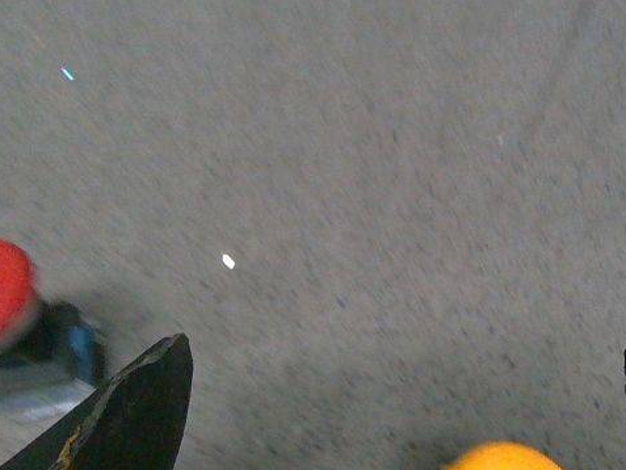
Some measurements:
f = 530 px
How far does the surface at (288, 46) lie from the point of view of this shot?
14.3 in
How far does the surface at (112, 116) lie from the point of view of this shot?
12.3 in
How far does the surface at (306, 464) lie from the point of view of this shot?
7.8 in
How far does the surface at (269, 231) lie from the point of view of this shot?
10.3 in
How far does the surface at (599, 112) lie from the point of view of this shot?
12.8 in
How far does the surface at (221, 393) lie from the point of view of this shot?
8.4 in
